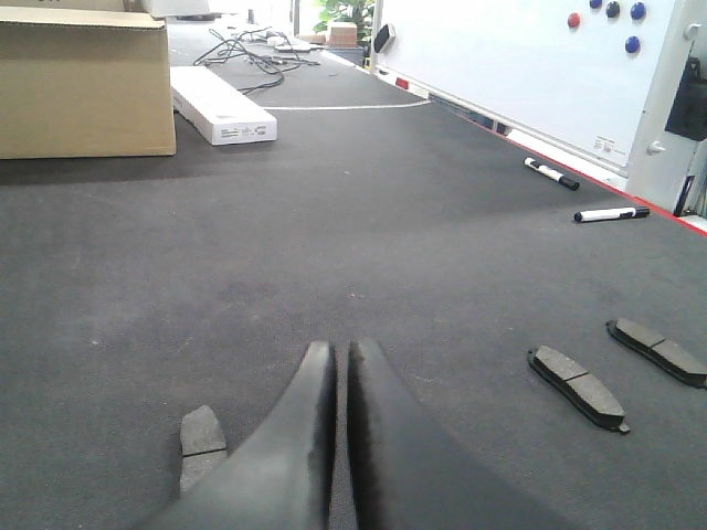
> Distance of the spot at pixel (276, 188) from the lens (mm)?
937 mm
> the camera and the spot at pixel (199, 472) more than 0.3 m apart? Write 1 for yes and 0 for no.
1
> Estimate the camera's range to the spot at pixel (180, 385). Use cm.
49.5 cm
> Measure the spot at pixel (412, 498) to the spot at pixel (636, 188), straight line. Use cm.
112.4 cm
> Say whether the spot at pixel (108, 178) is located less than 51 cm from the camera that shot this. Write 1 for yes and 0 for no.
0
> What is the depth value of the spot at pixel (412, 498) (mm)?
67 mm
